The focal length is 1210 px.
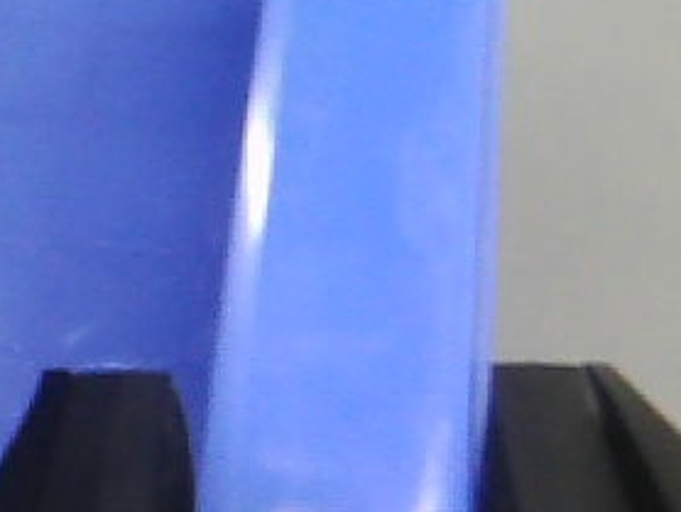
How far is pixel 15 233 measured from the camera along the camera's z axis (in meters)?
0.282

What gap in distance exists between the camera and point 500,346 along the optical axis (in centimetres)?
34.8

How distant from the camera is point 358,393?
0.095 m

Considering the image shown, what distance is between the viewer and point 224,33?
0.992ft

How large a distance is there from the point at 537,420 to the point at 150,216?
199mm

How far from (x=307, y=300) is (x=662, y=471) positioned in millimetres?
30

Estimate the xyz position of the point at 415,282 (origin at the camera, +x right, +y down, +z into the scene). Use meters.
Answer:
(0.006, 0.002, 0.098)

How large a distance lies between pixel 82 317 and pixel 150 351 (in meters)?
0.017

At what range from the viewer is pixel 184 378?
28.9 cm

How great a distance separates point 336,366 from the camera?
9.6 cm

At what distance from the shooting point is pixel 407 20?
0.108m

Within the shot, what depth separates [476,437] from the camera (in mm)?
97

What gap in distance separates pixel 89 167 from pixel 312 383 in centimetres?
20.6

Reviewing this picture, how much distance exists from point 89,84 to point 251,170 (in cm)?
20.9

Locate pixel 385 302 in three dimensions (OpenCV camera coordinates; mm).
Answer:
(4, 4, 97)

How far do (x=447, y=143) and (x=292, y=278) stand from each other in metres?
0.018

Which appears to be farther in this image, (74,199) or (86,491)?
(74,199)

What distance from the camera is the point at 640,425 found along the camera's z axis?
102mm

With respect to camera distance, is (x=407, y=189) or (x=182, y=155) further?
(x=182, y=155)

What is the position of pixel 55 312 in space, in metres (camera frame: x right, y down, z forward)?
(-0.065, 0.013, 0.277)
